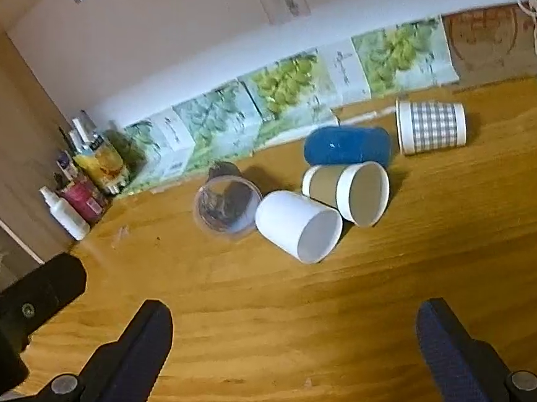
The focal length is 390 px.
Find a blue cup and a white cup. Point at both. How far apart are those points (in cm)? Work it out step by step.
Blue cup: at (346, 144), depth ~ 45.0 cm
White cup: at (298, 226), depth ~ 38.0 cm
Difference in the image plane ~ 10.9 cm
Depth difference = 45.0 - 38.0 = 7.0 cm
Straight-line distance = sqrt(difference in the image plane**2 + depth difference**2) = sqrt(10.9**2 + 7.0**2) = 13.0 cm
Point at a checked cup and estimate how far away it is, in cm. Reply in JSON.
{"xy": [431, 128], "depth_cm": 42.2}
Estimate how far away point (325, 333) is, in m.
0.332
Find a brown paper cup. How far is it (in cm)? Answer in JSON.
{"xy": [347, 192], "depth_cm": 38.7}
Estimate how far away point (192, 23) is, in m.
0.583
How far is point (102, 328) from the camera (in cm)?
44.5
